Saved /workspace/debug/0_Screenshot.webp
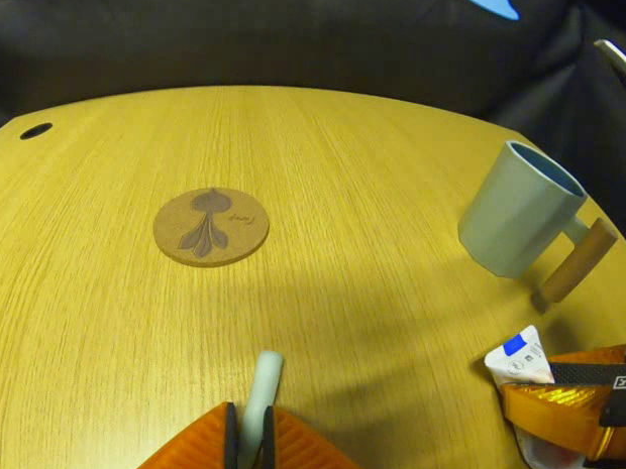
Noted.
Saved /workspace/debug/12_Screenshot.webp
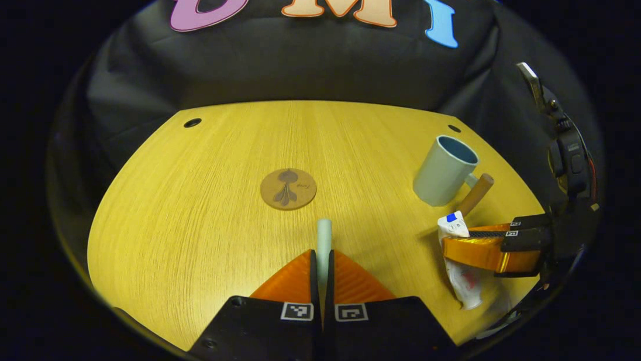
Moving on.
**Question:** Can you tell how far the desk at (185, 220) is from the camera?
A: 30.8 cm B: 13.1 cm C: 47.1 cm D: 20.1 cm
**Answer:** D: 20.1 cm

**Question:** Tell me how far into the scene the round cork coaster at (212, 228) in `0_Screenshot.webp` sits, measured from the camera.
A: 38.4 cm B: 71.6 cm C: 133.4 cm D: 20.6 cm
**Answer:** D: 20.6 cm

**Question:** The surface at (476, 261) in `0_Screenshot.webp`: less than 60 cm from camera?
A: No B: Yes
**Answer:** B: Yes

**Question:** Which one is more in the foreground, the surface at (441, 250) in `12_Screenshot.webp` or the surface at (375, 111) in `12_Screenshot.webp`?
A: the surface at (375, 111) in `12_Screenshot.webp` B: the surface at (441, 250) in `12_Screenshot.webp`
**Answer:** B: the surface at (441, 250) in `12_Screenshot.webp`

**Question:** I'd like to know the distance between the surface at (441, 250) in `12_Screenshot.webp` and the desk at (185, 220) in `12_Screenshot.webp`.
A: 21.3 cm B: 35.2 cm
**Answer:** B: 35.2 cm

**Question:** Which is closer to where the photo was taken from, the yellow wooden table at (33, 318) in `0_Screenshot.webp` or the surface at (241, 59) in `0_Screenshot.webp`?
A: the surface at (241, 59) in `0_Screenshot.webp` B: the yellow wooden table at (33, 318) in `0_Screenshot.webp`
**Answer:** B: the yellow wooden table at (33, 318) in `0_Screenshot.webp`

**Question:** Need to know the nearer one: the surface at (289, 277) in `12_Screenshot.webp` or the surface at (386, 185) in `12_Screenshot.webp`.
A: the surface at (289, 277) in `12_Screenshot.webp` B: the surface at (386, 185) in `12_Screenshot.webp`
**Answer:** A: the surface at (289, 277) in `12_Screenshot.webp`

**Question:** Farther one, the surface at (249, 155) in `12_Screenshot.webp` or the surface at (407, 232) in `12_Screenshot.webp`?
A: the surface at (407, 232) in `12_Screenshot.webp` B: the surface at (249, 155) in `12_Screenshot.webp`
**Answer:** B: the surface at (249, 155) in `12_Screenshot.webp`

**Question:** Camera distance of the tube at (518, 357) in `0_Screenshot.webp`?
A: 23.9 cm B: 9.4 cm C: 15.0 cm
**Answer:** C: 15.0 cm

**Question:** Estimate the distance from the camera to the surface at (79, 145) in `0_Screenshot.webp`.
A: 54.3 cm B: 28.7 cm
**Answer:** B: 28.7 cm

